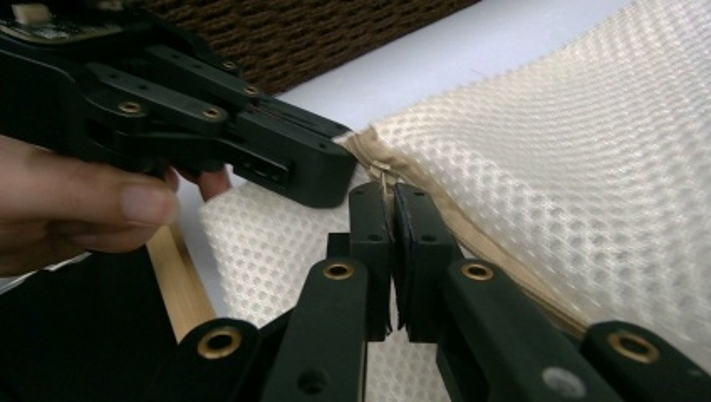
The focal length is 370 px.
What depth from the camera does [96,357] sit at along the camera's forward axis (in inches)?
6.95

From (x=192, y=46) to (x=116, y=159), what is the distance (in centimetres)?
6.4

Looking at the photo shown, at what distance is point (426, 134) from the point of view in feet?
0.447

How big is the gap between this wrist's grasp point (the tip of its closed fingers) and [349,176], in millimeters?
34

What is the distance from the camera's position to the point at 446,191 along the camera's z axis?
121 millimetres

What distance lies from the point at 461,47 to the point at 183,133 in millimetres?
247

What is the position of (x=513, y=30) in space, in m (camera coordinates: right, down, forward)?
(0.133, -0.143, 0.304)

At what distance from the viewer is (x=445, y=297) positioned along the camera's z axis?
0.233ft

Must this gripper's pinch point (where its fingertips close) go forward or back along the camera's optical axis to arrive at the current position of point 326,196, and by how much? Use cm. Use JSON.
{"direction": "forward", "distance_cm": 2.9}

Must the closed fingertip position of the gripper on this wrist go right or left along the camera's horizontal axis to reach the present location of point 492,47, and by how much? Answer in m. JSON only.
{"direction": "right", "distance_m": 0.101}

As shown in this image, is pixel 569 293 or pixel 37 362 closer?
pixel 569 293

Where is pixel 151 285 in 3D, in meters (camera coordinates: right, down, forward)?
(-0.112, 0.047, 0.200)

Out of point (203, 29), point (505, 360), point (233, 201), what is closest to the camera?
point (505, 360)

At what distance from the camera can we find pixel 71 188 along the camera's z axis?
5.37 inches

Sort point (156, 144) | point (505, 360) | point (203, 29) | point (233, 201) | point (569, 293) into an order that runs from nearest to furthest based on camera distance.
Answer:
point (505, 360) → point (569, 293) → point (156, 144) → point (233, 201) → point (203, 29)

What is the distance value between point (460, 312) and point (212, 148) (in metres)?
0.112

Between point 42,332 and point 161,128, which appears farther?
point 42,332

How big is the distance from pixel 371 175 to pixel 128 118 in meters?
0.087

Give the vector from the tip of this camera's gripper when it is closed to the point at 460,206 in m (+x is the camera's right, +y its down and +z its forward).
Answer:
(0.026, -0.005, 0.007)

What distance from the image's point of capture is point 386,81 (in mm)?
287

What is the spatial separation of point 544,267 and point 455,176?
37 millimetres

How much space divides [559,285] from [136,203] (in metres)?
0.151

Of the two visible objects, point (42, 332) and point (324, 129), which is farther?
point (42, 332)

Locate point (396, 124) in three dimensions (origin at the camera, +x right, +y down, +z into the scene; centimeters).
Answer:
(1.6, -3.0, 14.3)

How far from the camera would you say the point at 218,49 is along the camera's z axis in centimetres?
26.2

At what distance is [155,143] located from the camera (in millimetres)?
132

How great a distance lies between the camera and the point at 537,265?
4.14 inches
